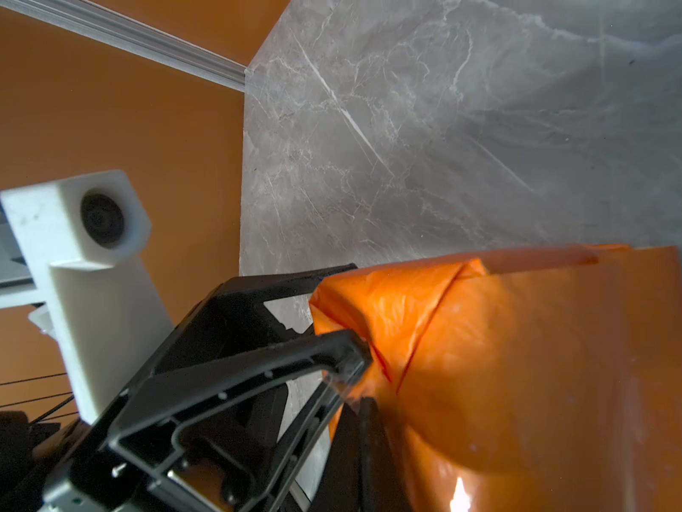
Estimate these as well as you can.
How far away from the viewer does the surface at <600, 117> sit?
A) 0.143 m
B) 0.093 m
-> A
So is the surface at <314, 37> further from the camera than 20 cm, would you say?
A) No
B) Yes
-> B
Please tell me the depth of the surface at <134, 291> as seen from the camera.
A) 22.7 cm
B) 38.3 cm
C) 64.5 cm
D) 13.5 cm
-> D
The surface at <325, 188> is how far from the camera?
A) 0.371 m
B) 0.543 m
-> A
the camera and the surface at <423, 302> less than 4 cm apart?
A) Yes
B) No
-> B
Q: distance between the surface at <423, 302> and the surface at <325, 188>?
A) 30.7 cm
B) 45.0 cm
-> A
